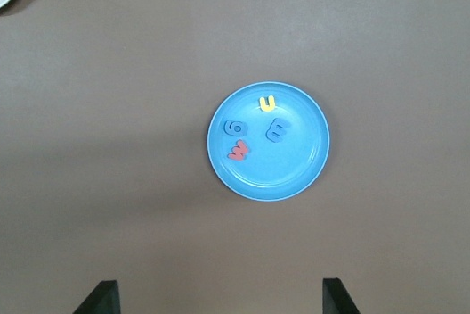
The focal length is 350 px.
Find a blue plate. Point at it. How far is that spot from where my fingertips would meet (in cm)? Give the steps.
Where the fingertips would meet: at (222, 284), depth ≈ 16.4 cm
Blue plate: at (270, 134), depth ≈ 56.7 cm
Ahead = object depth - fingertip depth = 56.7 - 16.4 = 40.3 cm
Right of the fingertips ≈ 5.2 cm
Down from the fingertips ≈ -9.9 cm
Straight-line distance = √(ahead² + right² + down²) = √(40.3² + 5.2² + (-9.9)²) = 41.8 cm
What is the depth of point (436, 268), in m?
0.633
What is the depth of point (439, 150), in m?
0.580
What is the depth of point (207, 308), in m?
0.658
